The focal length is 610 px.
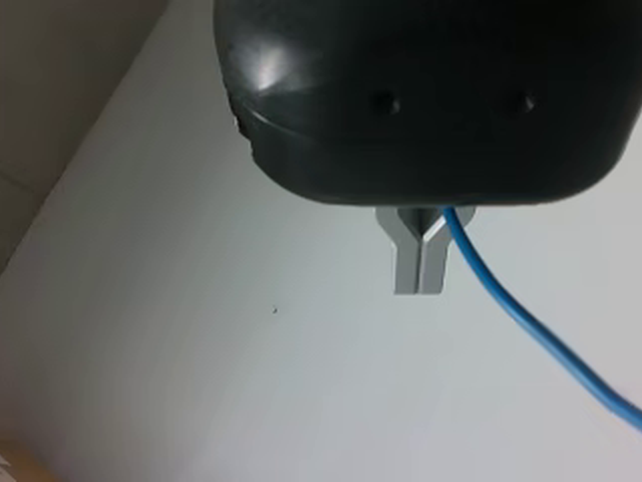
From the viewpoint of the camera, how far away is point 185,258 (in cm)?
156.0

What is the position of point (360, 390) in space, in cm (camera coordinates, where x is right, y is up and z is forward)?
(7.0, -27.0, 109.0)

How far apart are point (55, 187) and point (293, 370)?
130.0 centimetres

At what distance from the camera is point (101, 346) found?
1576 millimetres

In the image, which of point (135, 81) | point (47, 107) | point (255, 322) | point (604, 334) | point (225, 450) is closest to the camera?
point (604, 334)

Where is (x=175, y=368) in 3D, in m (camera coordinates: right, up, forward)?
(-0.324, -0.286, 1.390)

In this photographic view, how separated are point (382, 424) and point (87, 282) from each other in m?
1.054

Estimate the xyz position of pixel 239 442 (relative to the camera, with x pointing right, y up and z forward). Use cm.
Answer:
(-15.7, -39.1, 119.0)

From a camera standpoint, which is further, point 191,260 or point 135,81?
point 135,81

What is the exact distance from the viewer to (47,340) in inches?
67.61

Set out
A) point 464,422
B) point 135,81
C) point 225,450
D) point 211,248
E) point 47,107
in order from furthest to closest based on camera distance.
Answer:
point 135,81 > point 47,107 > point 211,248 > point 225,450 > point 464,422

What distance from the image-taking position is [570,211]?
98.9cm

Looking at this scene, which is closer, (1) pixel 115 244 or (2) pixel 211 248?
(2) pixel 211 248

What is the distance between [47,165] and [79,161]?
0.106 metres

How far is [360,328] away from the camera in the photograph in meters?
1.154

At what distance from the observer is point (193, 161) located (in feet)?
5.736

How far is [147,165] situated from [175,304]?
55.6 centimetres

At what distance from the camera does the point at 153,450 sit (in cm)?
131.0

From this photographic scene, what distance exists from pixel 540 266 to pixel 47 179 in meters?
1.652

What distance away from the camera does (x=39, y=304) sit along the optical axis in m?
1.826

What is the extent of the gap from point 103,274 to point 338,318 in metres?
0.819

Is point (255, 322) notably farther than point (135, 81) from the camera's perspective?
No

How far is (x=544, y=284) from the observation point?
0.955m
